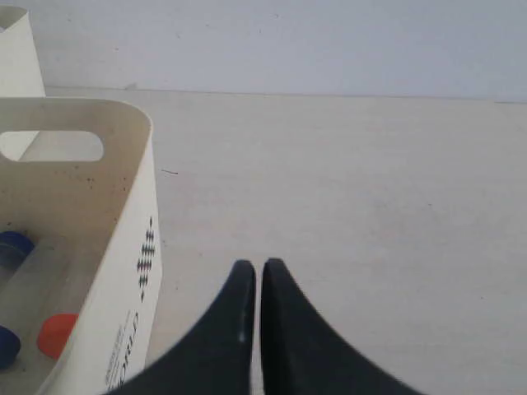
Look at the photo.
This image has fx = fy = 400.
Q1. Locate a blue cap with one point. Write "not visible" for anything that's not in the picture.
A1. (16, 247)

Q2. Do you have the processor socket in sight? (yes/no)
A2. No

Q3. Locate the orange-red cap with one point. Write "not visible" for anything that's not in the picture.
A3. (57, 334)

